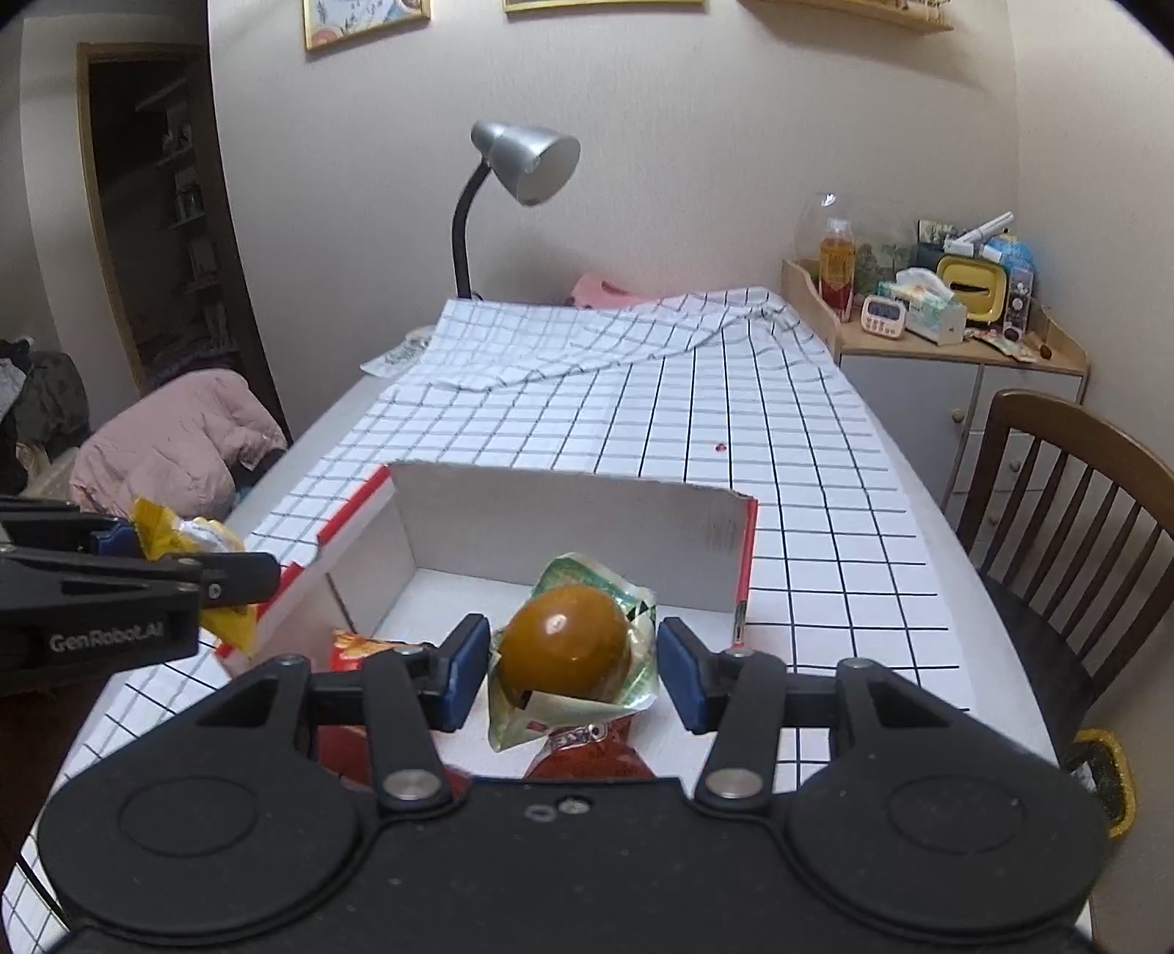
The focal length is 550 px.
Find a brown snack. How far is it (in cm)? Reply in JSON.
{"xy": [564, 643], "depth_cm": 13.4}
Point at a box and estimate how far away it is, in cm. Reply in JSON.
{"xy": [430, 544], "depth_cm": 45.0}
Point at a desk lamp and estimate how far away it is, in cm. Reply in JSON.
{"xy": [532, 160], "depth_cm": 70.4}
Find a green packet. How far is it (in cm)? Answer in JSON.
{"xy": [511, 726], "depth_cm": 13.6}
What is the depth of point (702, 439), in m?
0.621
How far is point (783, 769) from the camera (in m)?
0.289
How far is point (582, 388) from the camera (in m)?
0.764
